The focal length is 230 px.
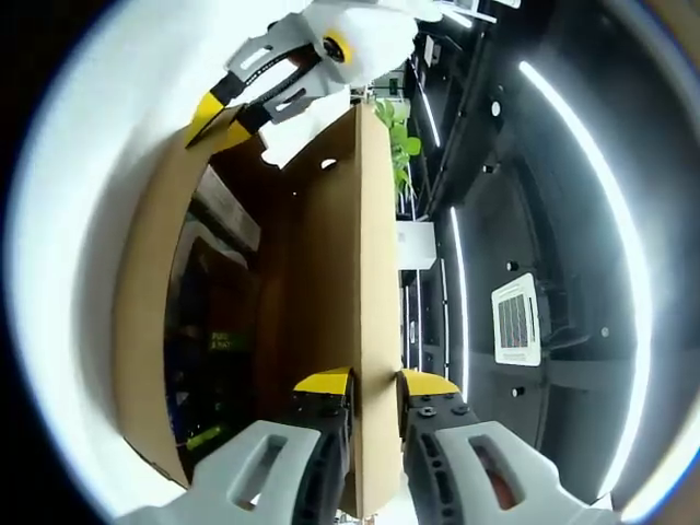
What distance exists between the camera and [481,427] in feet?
0.171

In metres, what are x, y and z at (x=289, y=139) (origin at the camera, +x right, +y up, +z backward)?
(-0.180, 0.309, -0.470)

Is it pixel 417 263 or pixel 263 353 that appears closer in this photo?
pixel 263 353

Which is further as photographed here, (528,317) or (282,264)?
(528,317)

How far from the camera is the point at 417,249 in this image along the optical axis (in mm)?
4944

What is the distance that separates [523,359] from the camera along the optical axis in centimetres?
187.0

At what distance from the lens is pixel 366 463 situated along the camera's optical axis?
0.092m

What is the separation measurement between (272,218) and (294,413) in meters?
0.257

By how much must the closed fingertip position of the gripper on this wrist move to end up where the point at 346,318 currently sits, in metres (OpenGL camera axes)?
(-0.026, 0.015, -0.052)

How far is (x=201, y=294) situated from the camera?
0.478 ft

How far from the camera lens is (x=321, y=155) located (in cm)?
23.1

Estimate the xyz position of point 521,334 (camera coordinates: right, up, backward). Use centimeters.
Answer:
(167.7, -70.3, -197.7)

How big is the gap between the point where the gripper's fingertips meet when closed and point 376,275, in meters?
0.052

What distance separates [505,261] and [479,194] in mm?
1224

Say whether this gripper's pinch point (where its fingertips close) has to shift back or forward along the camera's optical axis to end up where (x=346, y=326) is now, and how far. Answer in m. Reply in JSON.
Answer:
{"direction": "forward", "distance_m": 0.050}

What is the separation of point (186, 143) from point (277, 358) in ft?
0.771

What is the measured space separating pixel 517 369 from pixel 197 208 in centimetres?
307.9

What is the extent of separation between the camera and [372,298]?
0.124m

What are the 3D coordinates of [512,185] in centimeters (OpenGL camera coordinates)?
(193.6, 108.5, -242.0)

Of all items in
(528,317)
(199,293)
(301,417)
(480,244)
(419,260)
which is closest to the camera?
(301,417)

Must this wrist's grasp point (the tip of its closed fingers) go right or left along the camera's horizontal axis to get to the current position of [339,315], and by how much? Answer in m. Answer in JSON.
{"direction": "left", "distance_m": 0.031}

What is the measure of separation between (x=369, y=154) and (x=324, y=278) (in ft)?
0.380

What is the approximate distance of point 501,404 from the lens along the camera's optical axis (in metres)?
2.265

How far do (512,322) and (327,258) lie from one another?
2655 mm

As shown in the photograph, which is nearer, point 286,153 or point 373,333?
point 373,333

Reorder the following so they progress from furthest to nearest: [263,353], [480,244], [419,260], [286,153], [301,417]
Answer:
[419,260]
[480,244]
[286,153]
[263,353]
[301,417]

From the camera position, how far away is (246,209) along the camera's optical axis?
250 mm
